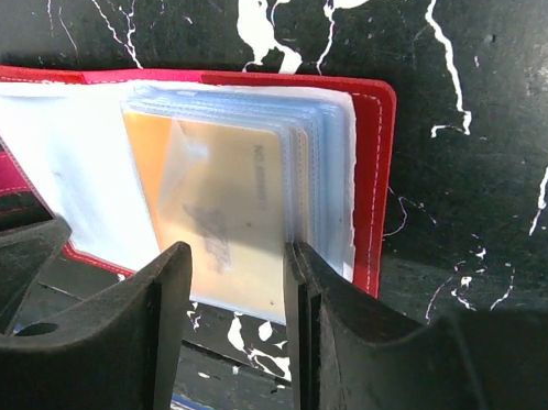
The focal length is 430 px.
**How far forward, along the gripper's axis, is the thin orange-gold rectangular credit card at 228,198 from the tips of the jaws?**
1.1 centimetres.

